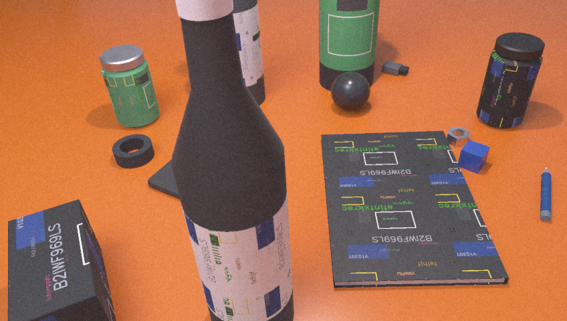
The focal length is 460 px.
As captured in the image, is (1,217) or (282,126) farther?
(282,126)

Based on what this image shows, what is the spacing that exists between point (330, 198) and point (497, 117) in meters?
0.268

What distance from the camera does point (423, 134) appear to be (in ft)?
2.012

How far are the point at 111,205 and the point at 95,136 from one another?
0.160 meters

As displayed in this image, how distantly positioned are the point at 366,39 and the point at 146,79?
31.8 centimetres

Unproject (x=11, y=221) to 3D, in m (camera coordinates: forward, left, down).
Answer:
(0.430, 0.253, 0.057)

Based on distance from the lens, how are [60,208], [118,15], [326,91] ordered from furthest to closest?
[118,15]
[326,91]
[60,208]

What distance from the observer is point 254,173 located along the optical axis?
0.935ft

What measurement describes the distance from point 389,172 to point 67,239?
0.355m

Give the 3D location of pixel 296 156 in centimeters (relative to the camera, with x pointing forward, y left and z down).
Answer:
(60.7, -1.7, -0.6)

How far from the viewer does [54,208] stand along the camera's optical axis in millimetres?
442

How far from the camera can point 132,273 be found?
47.0cm

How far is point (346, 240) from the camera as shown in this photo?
47.7cm

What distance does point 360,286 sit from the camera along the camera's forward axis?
0.443 metres

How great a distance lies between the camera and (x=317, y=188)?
0.556 meters

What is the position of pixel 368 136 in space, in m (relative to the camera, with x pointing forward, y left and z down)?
(0.617, -0.113, -0.032)

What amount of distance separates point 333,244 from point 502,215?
193mm

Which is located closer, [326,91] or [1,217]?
[1,217]

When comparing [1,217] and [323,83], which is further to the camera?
[323,83]

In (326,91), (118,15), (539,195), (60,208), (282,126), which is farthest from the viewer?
(118,15)

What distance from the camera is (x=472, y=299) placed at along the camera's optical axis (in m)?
0.427

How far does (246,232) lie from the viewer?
0.307 m
